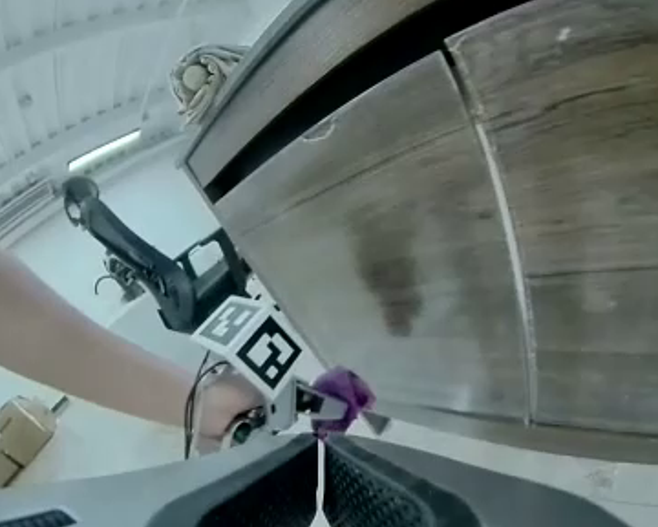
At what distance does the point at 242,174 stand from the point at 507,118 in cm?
29.6

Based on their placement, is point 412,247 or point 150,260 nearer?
point 412,247

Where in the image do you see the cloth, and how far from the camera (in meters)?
[342, 396], 0.318 meters

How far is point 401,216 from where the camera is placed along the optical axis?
258 mm

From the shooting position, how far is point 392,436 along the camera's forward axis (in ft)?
2.00

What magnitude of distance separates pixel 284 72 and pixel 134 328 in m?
1.51

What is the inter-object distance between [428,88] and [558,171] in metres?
0.11

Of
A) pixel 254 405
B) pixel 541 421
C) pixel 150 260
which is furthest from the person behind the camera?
pixel 150 260

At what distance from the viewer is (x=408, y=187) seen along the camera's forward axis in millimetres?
237

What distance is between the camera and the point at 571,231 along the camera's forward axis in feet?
0.57

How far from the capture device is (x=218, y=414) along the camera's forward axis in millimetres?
226

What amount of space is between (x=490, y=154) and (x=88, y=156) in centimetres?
466.4

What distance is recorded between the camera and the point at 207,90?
0.902 ft

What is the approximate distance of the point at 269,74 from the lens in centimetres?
23.8

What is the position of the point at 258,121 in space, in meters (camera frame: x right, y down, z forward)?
(-0.073, -0.152, 0.278)

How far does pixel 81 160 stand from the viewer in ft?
9.71

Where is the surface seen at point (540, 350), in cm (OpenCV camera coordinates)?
(22.3, 8.5, 24.2)

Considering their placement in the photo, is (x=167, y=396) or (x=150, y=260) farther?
(x=150, y=260)
